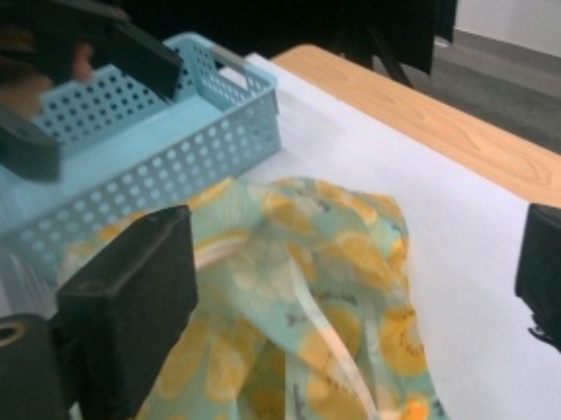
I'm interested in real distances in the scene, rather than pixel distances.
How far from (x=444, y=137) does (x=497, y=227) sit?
0.162m

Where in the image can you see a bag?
(339,262)

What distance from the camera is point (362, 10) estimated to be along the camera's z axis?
4.753ft

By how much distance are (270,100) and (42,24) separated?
0.246m

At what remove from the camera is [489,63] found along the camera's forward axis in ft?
5.313

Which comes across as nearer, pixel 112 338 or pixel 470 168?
pixel 112 338

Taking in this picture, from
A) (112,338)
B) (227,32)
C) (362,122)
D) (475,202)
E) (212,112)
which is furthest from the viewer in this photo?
(227,32)

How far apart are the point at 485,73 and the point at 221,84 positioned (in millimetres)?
1410

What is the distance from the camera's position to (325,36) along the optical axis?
1.454m

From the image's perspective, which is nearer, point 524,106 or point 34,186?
point 34,186

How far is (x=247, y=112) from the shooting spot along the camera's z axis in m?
0.423

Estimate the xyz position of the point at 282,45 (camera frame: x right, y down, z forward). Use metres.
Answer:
(0.009, -0.521, 1.343)

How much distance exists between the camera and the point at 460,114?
1.642ft

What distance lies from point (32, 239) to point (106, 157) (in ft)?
0.637

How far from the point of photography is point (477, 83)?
5.095ft

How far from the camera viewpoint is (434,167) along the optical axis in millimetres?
411

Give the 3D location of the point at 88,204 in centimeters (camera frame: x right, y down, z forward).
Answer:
(-16.2, -0.5, 37.8)

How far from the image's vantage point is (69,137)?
0.539 metres
